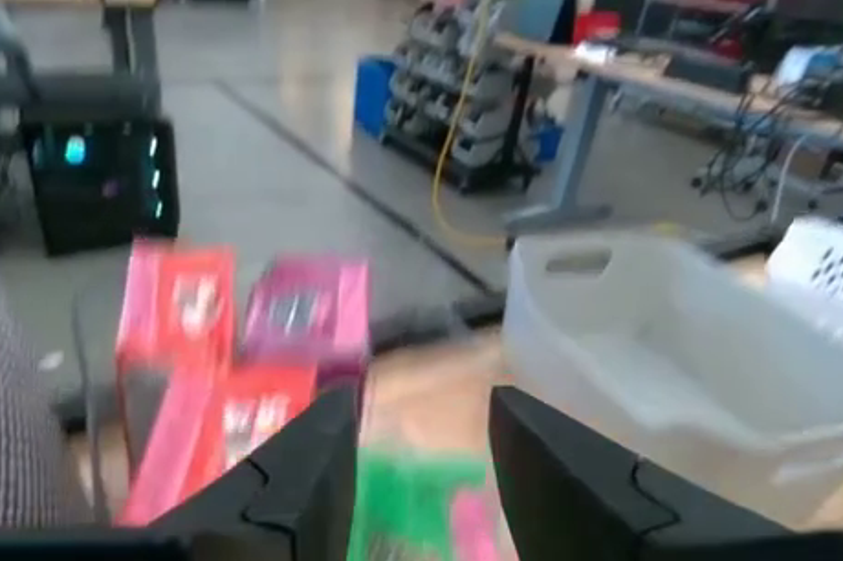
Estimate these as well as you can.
Starting at the middle of the photo, does the path to the white bin at (x=664, y=352) head towards or away from the left border? Return JSON. -> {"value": "away from"}
Which side, right or left, should the arm veer to avoid clipping the white bin at (x=664, y=352)? Return JSON. -> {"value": "left"}
